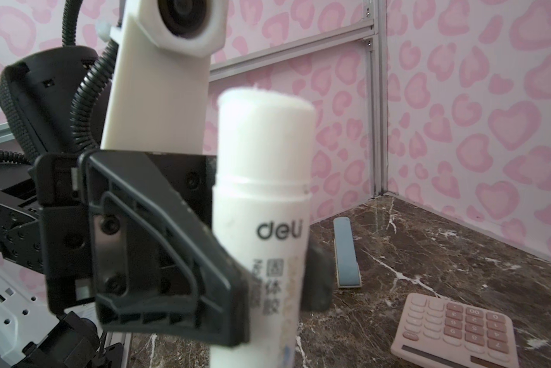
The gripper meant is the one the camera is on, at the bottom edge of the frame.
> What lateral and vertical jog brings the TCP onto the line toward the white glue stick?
Right by 0.005 meters; up by 0.079 meters.
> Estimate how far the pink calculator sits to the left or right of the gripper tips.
Right by 0.272 meters.
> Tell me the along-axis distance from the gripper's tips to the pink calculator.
About 0.166 meters.
